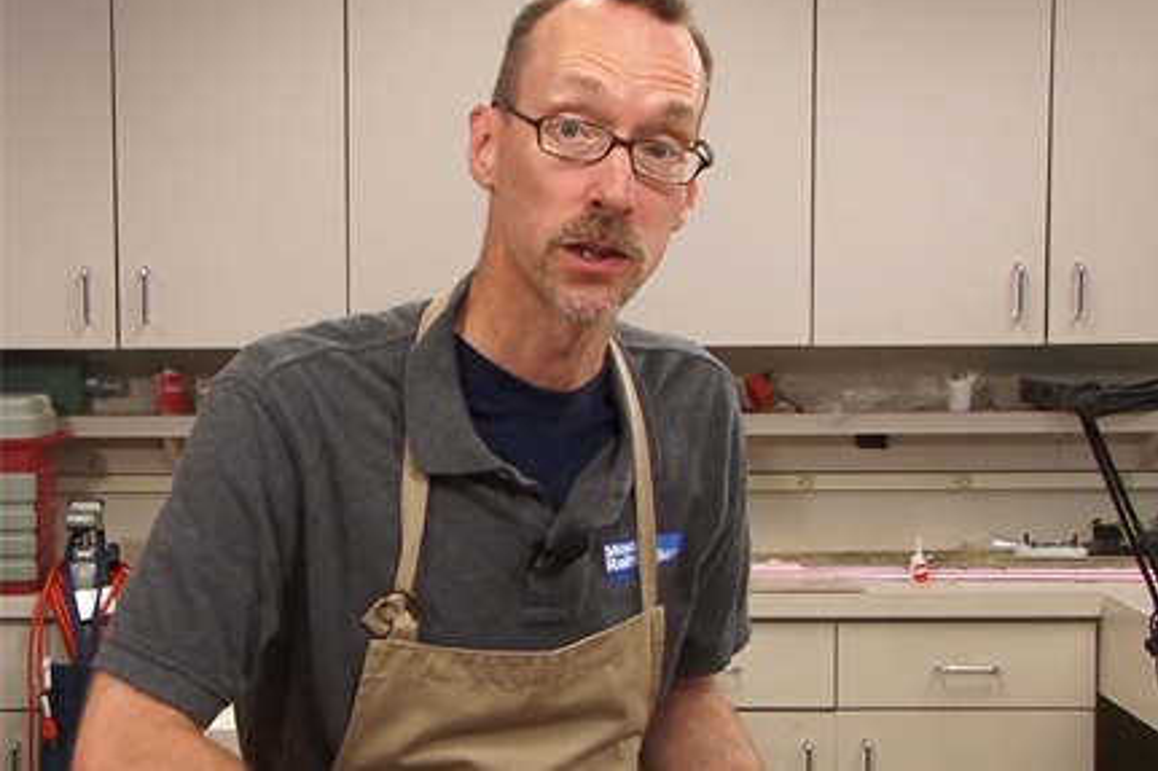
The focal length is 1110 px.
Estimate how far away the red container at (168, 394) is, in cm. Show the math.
Edge pixels: (170, 366), (170, 415)
Actual size ≈ 11.5 cm
Apparent size = 415 - 366 = 49 px
Depth = focal length · actual size / apparent size = 1110 · 11.5 / 49 = 260.5 cm
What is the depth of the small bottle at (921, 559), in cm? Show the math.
Edge pixels: (916, 538), (927, 580)
Actual size ≈ 9.4 cm
Apparent size = √((927 - 916)² + (580 - 538)²) = 43 px
Depth = focal length · actual size / apparent size = 1110 · 9.4 / 43 = 242.7 cm
